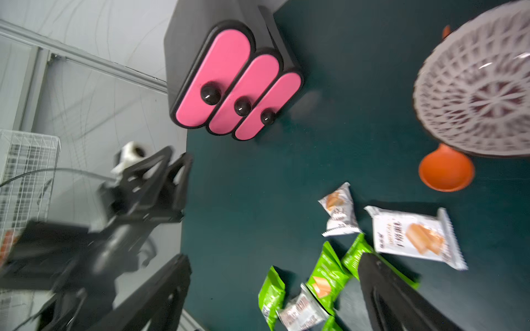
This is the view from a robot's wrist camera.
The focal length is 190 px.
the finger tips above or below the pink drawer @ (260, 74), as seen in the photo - below
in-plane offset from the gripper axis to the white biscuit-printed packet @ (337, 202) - right 93 mm and down 74 mm
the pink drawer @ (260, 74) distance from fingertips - 280 mm
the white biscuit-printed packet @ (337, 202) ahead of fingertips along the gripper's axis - 145 mm
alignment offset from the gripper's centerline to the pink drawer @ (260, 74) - left 17 mm and up 72 mm
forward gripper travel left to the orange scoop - 117 mm
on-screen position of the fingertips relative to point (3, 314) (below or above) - above
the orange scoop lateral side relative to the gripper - right
